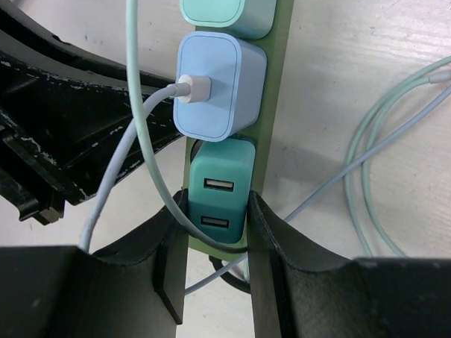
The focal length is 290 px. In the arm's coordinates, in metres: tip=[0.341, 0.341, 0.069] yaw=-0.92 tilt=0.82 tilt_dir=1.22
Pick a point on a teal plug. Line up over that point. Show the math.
Teal plug: pixel (222, 166)
Where the gripper would land: (251, 179)
Offset right in the picture ≈ 0.013 m (as if seen from straight overhead; perspective puts the point's pixel left of the landing spot)
Offset up in the picture ≈ 0.022 m
Picture right, in the arm's axes = (cos(yaw), sin(yaw)) = (cos(-0.92), sin(-0.92)) = (0.606, -0.796)
Picture up, in the arm's axes = (-sin(yaw), cos(yaw)) = (0.796, 0.606)
Move = offset right · picture right + offset up · picture up = 0.013 · (0.606, -0.796) + 0.022 · (0.796, 0.606) = (0.025, 0.003) m
Goal = tip + move = (0.341, 0.341) + (0.025, 0.003) = (0.366, 0.344) m
Distance to move = √(0.025² + 0.003²) = 0.025 m
Lined up before moving (within 0.02 m)? 0.025 ≥ 0.02, so no
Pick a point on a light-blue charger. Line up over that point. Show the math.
Light-blue charger: pixel (233, 63)
Where the gripper would land: (251, 179)
Offset right in the picture ≈ 0.016 m (as if seen from straight overhead; perspective puts the point's pixel left of the landing spot)
Offset up in the picture ≈ 0.063 m
Picture right, in the arm's axes = (cos(yaw), sin(yaw)) = (cos(-0.92), sin(-0.92)) = (0.606, -0.796)
Picture up, in the arm's axes = (-sin(yaw), cos(yaw)) = (0.796, 0.606)
Move = offset right · picture right + offset up · picture up = 0.016 · (0.606, -0.796) + 0.063 · (0.796, 0.606) = (0.060, 0.025) m
Goal = tip + move = (0.341, 0.341) + (0.060, 0.025) = (0.401, 0.366) m
Distance to move = √(0.060² + 0.025²) = 0.065 m
Lined up before moving (within 0.02 m)? 0.065 ≥ 0.02, so no
